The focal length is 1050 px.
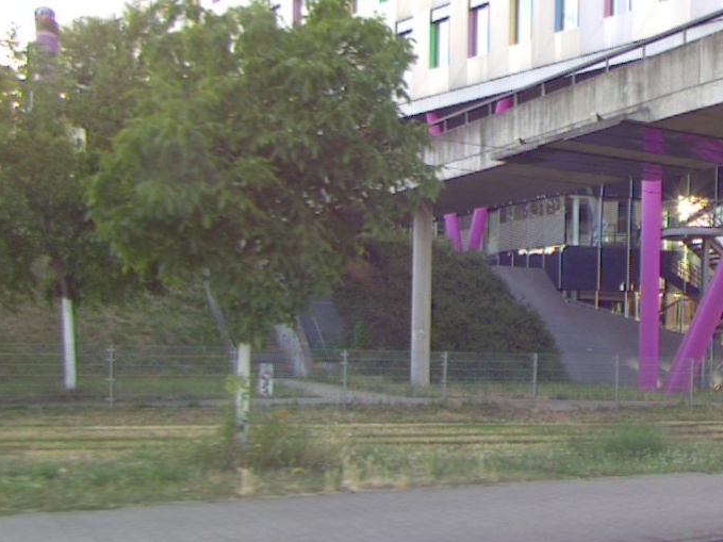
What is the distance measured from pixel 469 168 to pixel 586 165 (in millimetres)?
3098

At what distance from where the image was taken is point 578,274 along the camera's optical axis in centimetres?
4476

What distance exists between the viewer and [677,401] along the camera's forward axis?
28207 mm

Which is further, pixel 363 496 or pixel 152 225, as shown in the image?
pixel 152 225

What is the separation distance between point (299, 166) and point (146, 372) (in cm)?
2195

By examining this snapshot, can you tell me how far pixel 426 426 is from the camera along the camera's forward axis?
67.5ft

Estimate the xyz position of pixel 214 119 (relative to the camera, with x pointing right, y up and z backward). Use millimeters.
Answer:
(-1449, 1465, -11380)

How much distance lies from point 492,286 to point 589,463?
3013cm

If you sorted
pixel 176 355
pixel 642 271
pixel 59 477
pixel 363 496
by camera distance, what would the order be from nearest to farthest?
pixel 363 496, pixel 59 477, pixel 176 355, pixel 642 271

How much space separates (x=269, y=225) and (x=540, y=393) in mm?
16498

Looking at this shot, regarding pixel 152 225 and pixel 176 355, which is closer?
pixel 152 225

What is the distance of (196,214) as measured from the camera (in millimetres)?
11336

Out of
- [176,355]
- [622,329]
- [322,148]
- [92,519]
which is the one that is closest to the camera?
[92,519]

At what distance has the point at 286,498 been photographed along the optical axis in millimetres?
10021

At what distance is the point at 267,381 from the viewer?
27.6 meters

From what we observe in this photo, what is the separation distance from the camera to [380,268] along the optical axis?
4203cm

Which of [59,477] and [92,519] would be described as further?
[59,477]

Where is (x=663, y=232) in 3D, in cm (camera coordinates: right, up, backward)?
(1235, 160, -4192)

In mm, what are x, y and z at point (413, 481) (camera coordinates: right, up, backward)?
(562, -2164, -11168)

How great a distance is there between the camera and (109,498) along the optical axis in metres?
9.81

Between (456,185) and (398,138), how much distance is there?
703 inches

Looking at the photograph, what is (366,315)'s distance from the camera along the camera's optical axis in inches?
1538

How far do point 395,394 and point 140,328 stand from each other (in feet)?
39.8
